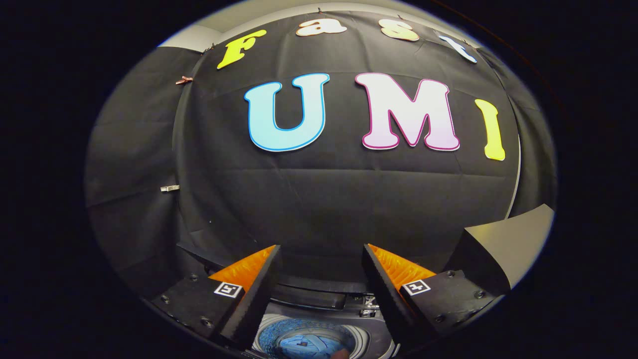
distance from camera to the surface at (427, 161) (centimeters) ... 44.7
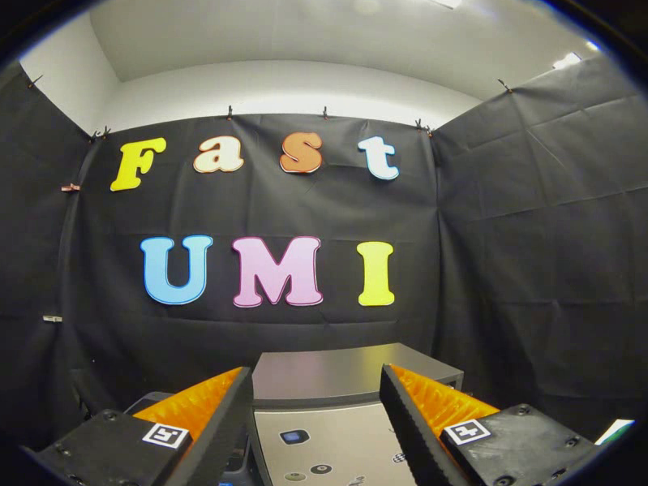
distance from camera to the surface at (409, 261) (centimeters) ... 112.5
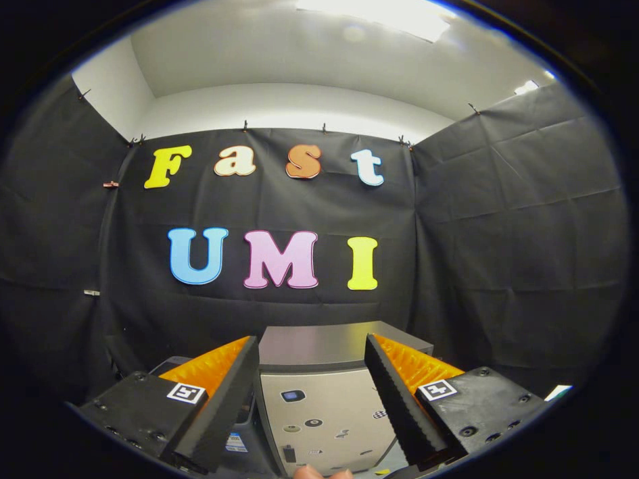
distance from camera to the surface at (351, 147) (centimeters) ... 128.9
